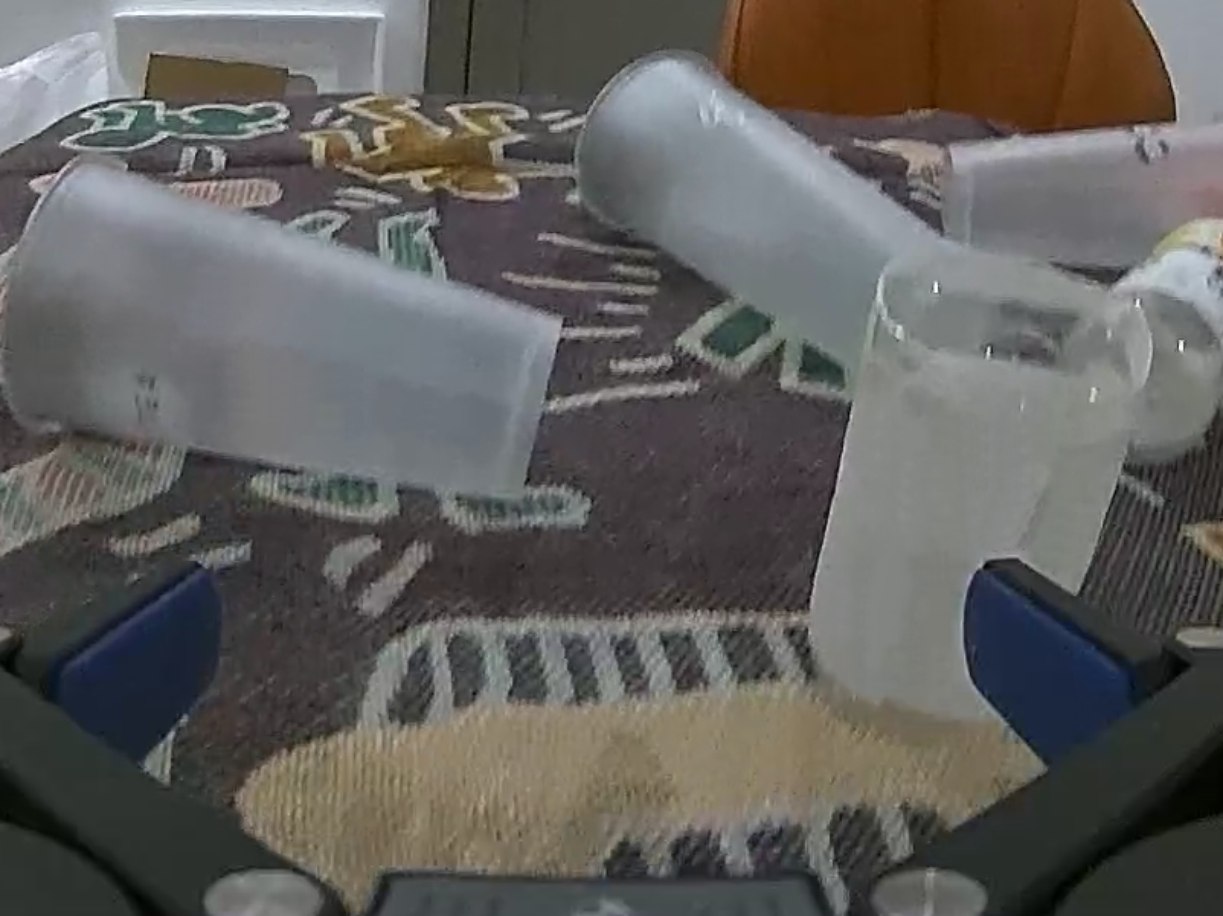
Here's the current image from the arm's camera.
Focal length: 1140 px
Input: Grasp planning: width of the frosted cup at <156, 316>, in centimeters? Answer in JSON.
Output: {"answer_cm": 6.3}
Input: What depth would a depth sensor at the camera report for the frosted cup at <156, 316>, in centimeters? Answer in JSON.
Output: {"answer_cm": 28.9}
